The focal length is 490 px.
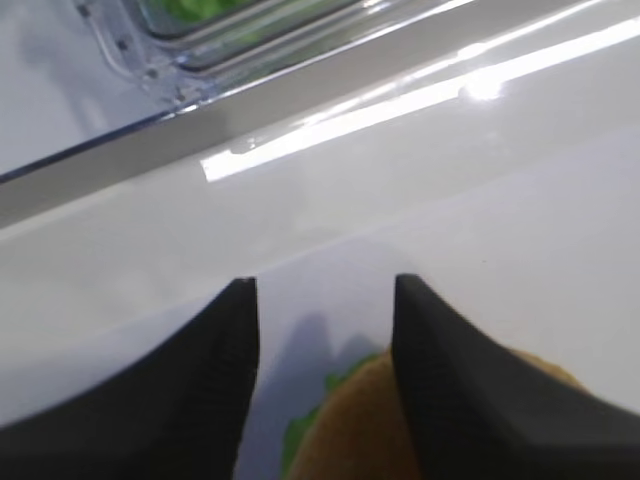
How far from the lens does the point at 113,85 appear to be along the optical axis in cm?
18.2

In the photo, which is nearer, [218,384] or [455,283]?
[218,384]

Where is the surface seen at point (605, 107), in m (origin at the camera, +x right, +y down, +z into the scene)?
(0.103, -0.040, 0.179)

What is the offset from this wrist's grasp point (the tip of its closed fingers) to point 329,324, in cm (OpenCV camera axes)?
(0.2, 1.1, 5.9)

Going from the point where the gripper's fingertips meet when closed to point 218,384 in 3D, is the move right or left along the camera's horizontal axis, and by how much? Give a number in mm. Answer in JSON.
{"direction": "left", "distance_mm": 18}

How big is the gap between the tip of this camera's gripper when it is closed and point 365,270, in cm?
6.1

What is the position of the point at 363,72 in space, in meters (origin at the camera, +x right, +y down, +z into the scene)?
(0.015, -0.050, 0.170)

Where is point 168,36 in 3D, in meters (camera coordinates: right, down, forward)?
(-0.033, -0.039, 0.107)

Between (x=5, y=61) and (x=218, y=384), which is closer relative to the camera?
(x=218, y=384)

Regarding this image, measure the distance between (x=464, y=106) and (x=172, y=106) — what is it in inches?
4.03

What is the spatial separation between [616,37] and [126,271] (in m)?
0.198

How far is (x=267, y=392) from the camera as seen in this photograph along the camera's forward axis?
0.180m

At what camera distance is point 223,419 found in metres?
0.086

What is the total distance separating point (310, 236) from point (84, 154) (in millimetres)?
80

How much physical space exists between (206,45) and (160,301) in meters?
0.102

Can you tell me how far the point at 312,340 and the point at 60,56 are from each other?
0.459 ft

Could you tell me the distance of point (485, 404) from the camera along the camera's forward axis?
0.064 m

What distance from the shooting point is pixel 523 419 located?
60 mm

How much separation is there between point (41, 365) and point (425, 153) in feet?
0.526

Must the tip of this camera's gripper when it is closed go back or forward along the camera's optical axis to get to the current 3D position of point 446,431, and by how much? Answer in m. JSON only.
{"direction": "back", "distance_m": 0.042}

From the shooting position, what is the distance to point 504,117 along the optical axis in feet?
0.589

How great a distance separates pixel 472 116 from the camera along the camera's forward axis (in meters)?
0.180

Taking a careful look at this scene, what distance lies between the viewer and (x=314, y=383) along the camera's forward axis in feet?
0.590

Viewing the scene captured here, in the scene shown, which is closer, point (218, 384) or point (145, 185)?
point (218, 384)

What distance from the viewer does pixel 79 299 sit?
0.180 meters
